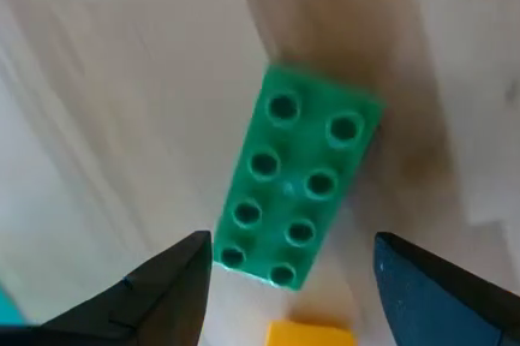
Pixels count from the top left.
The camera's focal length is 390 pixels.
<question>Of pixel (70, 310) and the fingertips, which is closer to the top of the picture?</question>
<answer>the fingertips</answer>
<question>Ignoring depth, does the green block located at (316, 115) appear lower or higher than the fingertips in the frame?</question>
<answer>higher</answer>
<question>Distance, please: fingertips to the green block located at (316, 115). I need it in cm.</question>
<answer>3.8 cm</answer>
